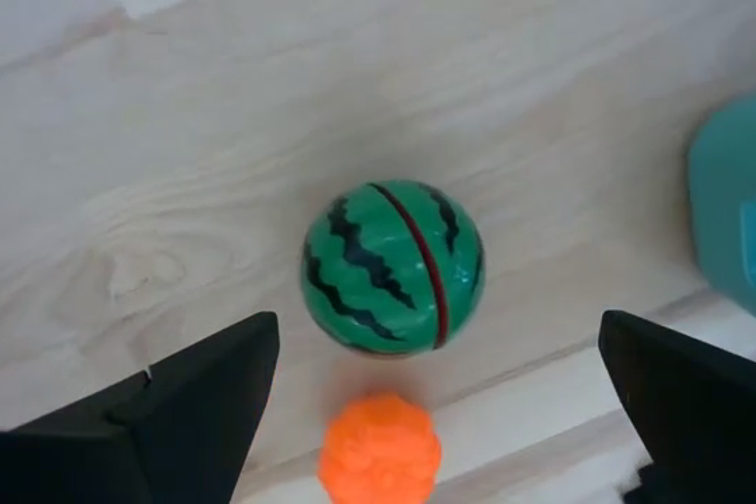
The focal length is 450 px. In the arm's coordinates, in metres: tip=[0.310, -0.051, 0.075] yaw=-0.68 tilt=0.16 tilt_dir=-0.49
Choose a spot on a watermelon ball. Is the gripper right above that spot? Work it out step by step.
Watermelon ball: at (391, 275)
Spot straight below the gripper: (424, 296)
Gap right in the image ≈ -0.009 m
Gap up in the image ≈ 0.007 m
Image right, in the arm's axes = (cos(yaw), sin(yaw)) = (cos(-0.68), sin(-0.68)) = (0.778, -0.629)
Image up, in the arm's axes = (-sin(yaw), cos(yaw)) = (0.629, 0.778)
Move = gap right * image right + gap up * image up = -0.009 * (0.778, -0.629) + 0.007 * (0.629, 0.778) = (-0.003, 0.011) m
Goal = tip + move = (0.310, -0.051) + (-0.003, 0.011) = (0.307, -0.040) m
Length of the move = sqrt((-0.003)^2 + 0.011^2) = 0.011 m
Lined up (within 0.02 m)? 0.011 < 0.02, so yes
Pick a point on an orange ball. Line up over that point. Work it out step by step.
Orange ball: at (381, 452)
Spot straight below the gripper: (424, 296)
Gap right in the image ≈ -0.012 m
Gap up in the image ≈ -0.073 m
Image right, in the arm's axes = (cos(yaw), sin(yaw)) = (cos(-0.68), sin(-0.68)) = (0.778, -0.629)
Image up, in the arm's axes = (-sin(yaw), cos(yaw)) = (0.629, 0.778)
Move = gap right * image right + gap up * image up = -0.012 * (0.778, -0.629) + (-0.073) * (0.629, 0.778) = (-0.055, -0.049) m
Goal = tip + move = (0.310, -0.051) + (-0.055, -0.049) = (0.255, -0.100) m
Length of the move = sqrt((-0.055)^2 + (-0.049)^2) = 0.074 m
Lined up before moving (within 0.02 m)? 0.074 >= 0.02, so no
